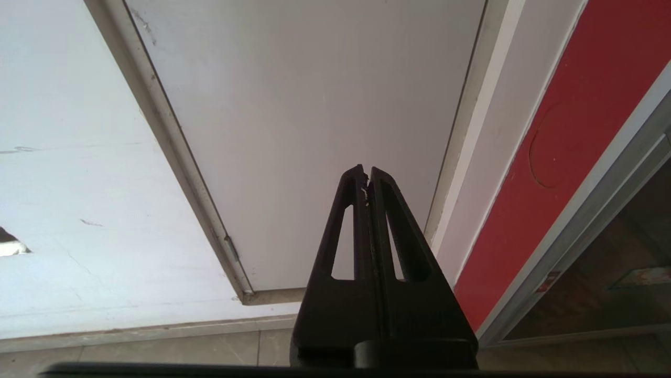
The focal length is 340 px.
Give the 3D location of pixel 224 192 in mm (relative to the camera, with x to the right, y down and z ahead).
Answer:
(-257, -4, 764)

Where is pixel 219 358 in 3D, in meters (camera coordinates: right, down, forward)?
(-0.404, 0.558, 1.148)

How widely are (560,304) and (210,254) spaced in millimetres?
866

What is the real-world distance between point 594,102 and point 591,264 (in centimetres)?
35.7

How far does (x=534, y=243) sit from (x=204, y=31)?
2.127ft

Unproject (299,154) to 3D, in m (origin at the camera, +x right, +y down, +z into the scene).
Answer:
(-0.079, -0.080, 0.686)

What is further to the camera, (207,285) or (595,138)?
(207,285)

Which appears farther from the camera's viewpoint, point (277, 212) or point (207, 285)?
point (207, 285)

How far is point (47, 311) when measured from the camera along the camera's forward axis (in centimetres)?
110.1

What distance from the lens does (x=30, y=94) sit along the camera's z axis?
0.547 meters

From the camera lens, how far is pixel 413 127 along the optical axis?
0.645 m

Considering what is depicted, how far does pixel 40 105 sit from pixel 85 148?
0.321ft

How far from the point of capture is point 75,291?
1010 mm

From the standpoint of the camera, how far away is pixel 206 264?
0.933 metres

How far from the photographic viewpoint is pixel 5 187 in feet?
2.261

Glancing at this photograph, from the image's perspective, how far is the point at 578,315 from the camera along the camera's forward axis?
33.10 inches

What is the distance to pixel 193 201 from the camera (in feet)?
2.505

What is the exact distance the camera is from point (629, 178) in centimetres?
45.0

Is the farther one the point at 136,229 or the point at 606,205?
the point at 136,229

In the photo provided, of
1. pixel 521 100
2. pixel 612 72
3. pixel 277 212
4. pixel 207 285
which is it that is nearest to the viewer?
pixel 612 72

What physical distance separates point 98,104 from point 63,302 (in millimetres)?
833

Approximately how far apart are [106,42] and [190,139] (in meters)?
0.212

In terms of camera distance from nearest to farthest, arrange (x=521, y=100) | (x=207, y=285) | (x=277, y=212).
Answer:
(x=521, y=100) < (x=277, y=212) < (x=207, y=285)
